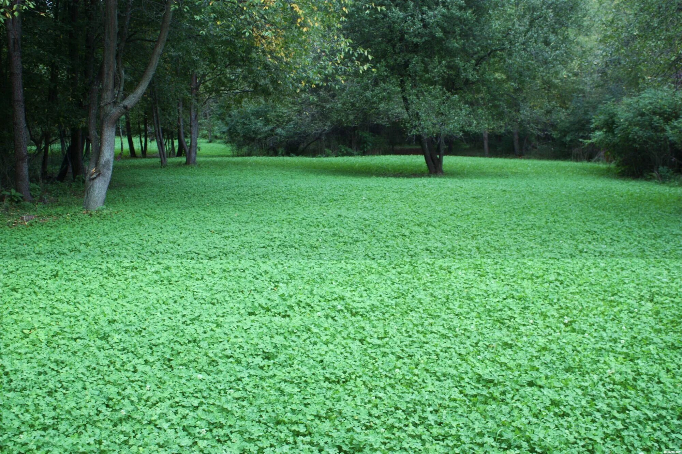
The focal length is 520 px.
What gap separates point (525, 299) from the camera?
17.7 feet

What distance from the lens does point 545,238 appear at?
8133 mm

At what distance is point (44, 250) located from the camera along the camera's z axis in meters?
7.41

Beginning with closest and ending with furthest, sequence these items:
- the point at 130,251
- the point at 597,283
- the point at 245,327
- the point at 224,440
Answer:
the point at 224,440
the point at 245,327
the point at 597,283
the point at 130,251

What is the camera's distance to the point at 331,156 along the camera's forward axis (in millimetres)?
31797

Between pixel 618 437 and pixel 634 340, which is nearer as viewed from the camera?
pixel 618 437

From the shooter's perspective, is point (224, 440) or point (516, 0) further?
point (516, 0)

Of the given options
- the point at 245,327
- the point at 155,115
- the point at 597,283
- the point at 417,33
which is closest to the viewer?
the point at 245,327

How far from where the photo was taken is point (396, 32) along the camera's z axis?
52.1ft

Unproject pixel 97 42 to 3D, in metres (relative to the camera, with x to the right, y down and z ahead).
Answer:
(-6.62, -5.00, 14.20)

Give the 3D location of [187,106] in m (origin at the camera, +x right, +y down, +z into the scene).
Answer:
(-7.20, -5.66, 24.61)

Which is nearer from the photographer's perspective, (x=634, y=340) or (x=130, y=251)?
(x=634, y=340)

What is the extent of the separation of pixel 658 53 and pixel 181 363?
37.5 ft

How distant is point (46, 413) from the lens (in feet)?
11.0

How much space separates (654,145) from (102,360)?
1708 cm

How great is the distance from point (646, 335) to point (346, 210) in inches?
266

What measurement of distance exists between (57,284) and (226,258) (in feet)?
6.71

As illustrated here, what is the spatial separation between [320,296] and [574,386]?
2649mm

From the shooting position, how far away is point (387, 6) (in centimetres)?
1609

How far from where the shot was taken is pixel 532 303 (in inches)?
208

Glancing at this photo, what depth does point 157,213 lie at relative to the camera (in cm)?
1030

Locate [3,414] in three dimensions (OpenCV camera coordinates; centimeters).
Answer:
(-216, 120, 335)

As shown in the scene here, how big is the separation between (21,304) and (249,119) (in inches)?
1133
